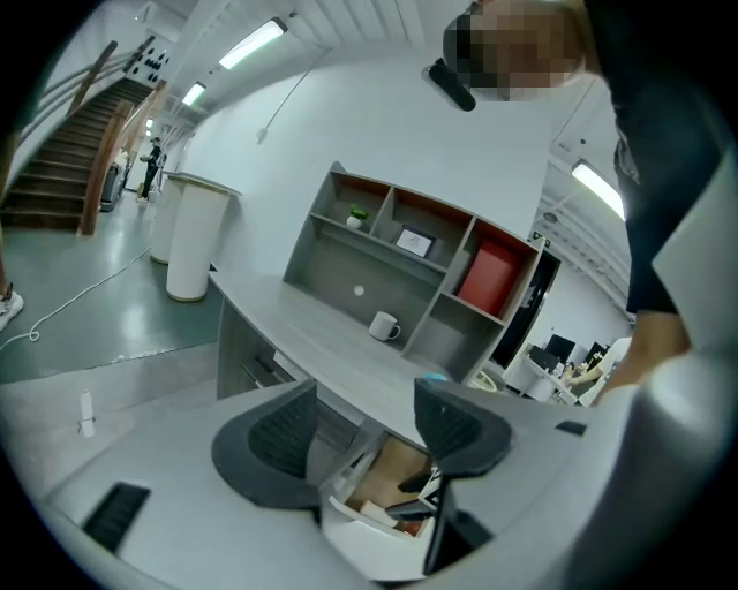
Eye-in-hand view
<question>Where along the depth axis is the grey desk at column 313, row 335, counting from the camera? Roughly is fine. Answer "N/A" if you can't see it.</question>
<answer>19 in.</answer>
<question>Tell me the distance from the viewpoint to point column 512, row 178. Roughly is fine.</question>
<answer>Maybe 22 in.</answer>
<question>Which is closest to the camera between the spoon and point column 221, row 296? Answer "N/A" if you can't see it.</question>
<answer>N/A</answer>
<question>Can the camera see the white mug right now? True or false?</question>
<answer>True</answer>
